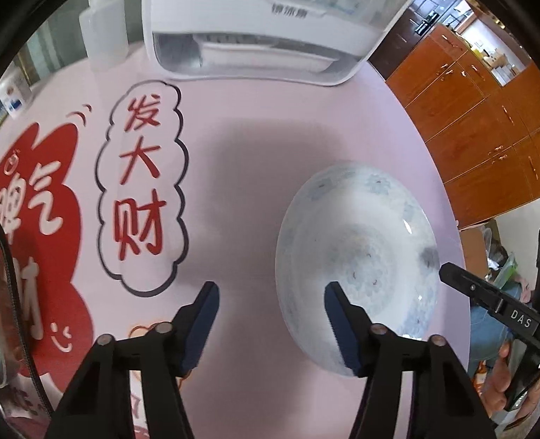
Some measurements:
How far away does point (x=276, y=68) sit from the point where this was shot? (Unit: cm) 20.4
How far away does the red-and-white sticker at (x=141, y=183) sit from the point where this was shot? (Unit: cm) 15.0
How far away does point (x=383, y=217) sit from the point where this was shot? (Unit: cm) 18.9
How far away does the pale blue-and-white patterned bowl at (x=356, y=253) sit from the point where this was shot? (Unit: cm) 17.8
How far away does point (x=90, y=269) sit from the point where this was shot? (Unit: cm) 11.9
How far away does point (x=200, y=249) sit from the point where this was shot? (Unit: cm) 14.8
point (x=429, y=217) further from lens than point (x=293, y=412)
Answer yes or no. Yes
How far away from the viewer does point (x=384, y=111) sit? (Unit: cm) 27.5
